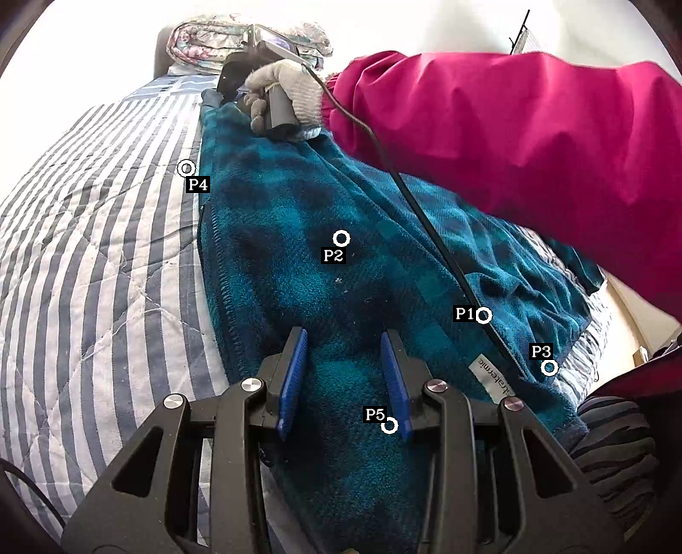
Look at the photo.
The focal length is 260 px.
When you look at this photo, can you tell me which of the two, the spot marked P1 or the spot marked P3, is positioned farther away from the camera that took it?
spot marked P3

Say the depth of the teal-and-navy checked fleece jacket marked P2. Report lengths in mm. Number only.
160

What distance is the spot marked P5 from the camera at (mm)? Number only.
94

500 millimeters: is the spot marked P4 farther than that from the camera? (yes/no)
No

